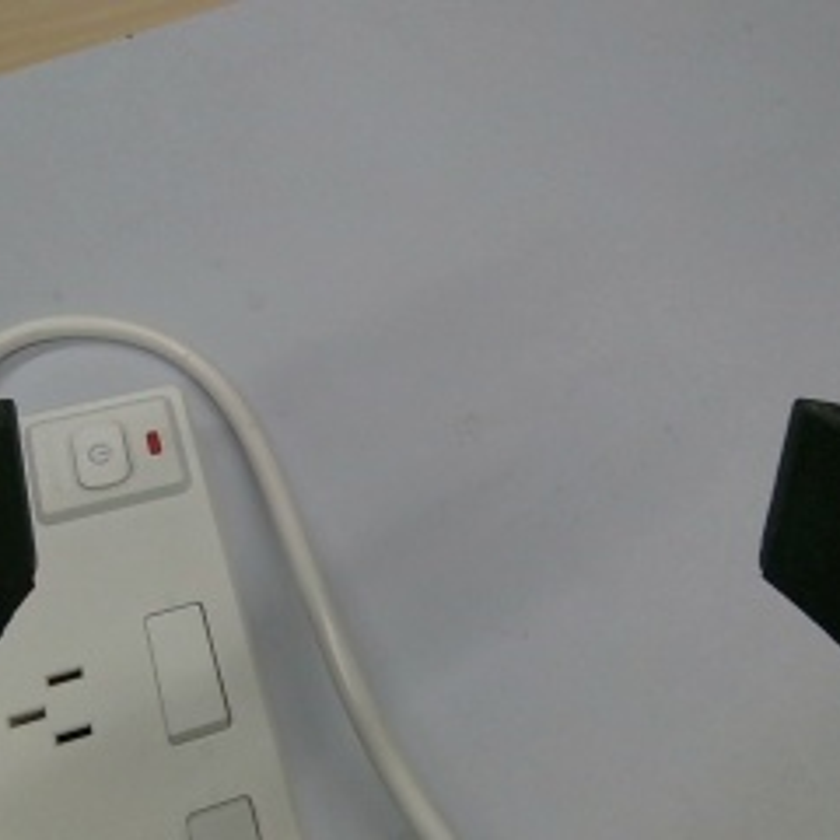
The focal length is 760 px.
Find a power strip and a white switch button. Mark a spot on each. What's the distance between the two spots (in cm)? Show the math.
Power strip: at (103, 740), depth: about 16.6 cm
White switch button: at (190, 684), depth: about 17.2 cm
Difference across the image: about 2.1 cm
Depth difference = 17.2 - 16.6 = 0.6 cm
Total distance = sqrt(difference across the image^2 + depth difference^2) = sqrt(2.1^2 + 0.6^2) = 2.2 cm
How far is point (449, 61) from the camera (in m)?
0.327
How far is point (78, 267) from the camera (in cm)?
25.6
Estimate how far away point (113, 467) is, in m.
0.194
